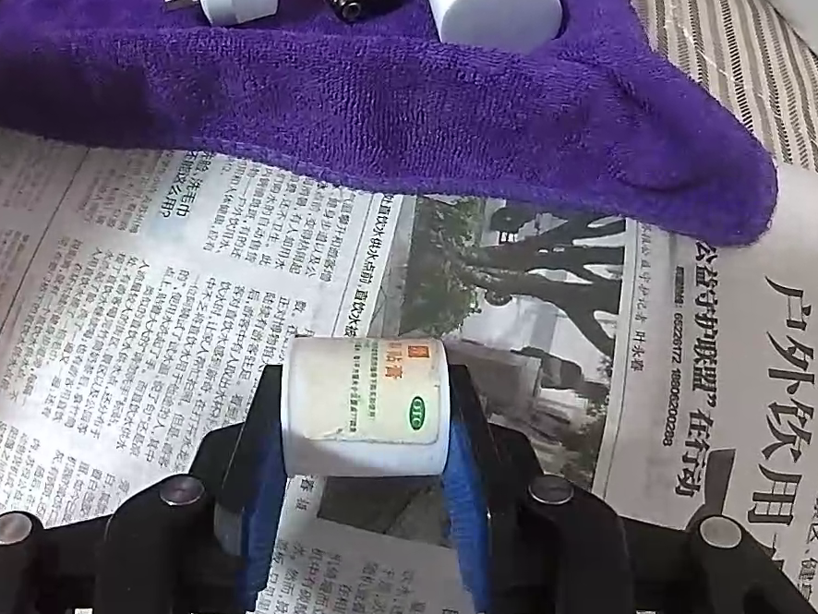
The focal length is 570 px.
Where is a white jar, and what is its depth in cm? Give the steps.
Location: (364, 405)
Endpoints: (280, 408), (451, 408)
Size in the image = 451 - 280 = 171 px
Real size ≈ 3.2 cm
Distance = focal length · real size / size in the image = 570 · 3.2 / 171 = 10.7 cm
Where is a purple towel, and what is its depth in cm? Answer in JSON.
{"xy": [262, 91], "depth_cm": 13.6}
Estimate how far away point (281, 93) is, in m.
0.135
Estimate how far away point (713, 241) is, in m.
0.135
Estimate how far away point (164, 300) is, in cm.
14.0
